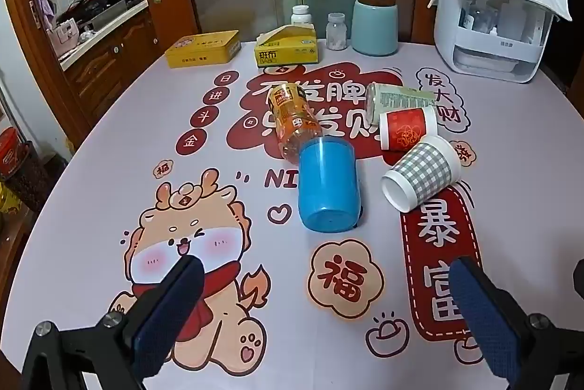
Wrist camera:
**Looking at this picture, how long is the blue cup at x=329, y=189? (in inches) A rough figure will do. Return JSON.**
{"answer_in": 4}

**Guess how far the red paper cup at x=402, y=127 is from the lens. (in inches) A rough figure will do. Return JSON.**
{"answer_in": 15}

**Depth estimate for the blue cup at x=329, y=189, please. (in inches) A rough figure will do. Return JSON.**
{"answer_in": 12}

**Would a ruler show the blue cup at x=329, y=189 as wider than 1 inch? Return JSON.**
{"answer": true}

